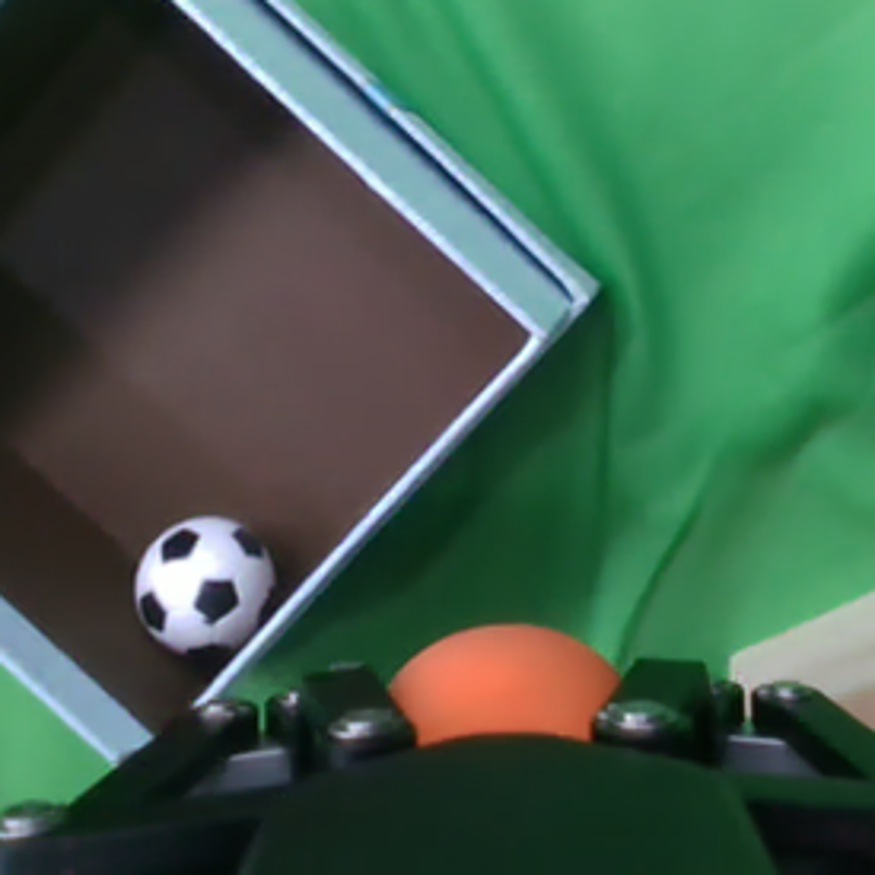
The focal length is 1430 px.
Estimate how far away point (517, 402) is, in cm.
38.1
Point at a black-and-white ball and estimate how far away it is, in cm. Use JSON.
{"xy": [205, 571], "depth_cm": 36.6}
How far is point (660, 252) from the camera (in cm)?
37.2
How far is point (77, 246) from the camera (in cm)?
39.3
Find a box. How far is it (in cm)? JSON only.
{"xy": [141, 297], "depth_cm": 39.3}
